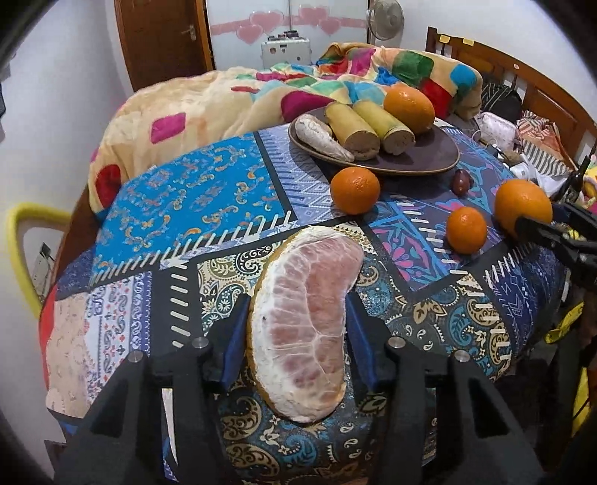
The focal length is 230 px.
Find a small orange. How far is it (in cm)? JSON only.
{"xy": [355, 187], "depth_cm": 15.2}
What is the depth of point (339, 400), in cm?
8.6
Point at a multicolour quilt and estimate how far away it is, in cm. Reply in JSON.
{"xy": [204, 221], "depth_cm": 17.8}
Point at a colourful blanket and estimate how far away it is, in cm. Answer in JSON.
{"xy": [171, 118], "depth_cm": 42.5}
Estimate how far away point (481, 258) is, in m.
0.132
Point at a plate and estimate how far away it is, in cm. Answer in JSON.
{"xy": [434, 154], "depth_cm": 21.2}
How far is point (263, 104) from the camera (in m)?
0.411
